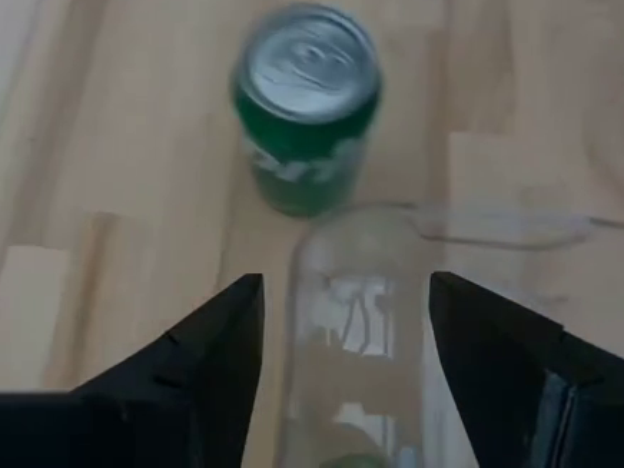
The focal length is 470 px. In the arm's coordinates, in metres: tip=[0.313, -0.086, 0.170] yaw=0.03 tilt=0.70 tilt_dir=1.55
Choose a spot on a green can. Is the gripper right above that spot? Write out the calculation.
Green can: at (306, 76)
Going straight down, the gripper lands at: (307, 348)
Gap right in the image ≈ -0.005 m
Gap up in the image ≈ 0.094 m
Image right, in the arm's axes = (cos(yaw), sin(yaw)) = (cos(0.03), sin(0.03)) = (1.000, 0.030)
Image up, in the arm's axes = (-sin(yaw), cos(yaw)) = (-0.030, 1.000)
Move = gap right × image right + gap up × image up = -0.005 × (1.000, 0.030) + 0.094 × (-0.030, 1.000) = (-0.008, 0.094) m
Goal = tip + move = (0.313, -0.086) + (-0.008, 0.094) = (0.305, 0.008) m
Distance to move = √((-0.008)² + 0.094²) = 0.094 m
Lined up (within 0.02 m)? 0.094 ≥ 0.02, so no
